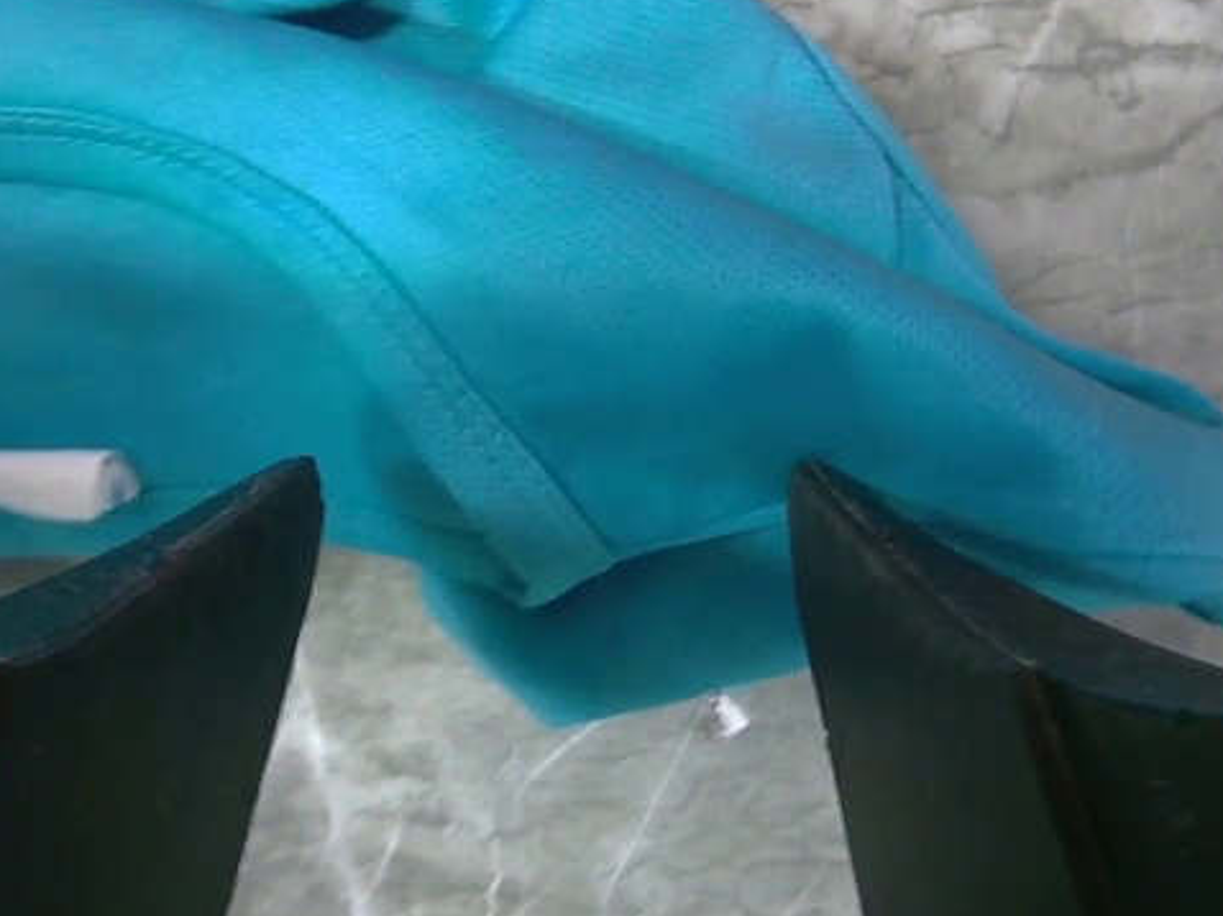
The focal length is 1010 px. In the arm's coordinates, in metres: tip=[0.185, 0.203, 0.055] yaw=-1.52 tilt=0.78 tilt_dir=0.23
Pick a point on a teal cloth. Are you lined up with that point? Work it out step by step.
Teal cloth: pixel (203, 142)
Spot straight below the gripper: (549, 490)
Error right in the image: about -0.046 m
Error up in the image: about 0.050 m
Image right, in the arm's axes = (cos(yaw), sin(yaw)) = (cos(-1.52), sin(-1.52)) = (0.051, -0.999)
Image up, in the arm's axes = (-sin(yaw), cos(yaw)) = (0.999, 0.051)
Move = error right * image right + error up * image up = -0.046 * (0.051, -0.999) + 0.050 * (0.999, 0.051) = (0.048, 0.049) m
Target = tip + move = (0.185, 0.203) + (0.048, 0.049) = (0.233, 0.252) m
Length of the move = sqrt(0.048^2 + 0.049^2) = 0.069 m
Lined up (within 0.02 m)? 0.069 >= 0.02, so no
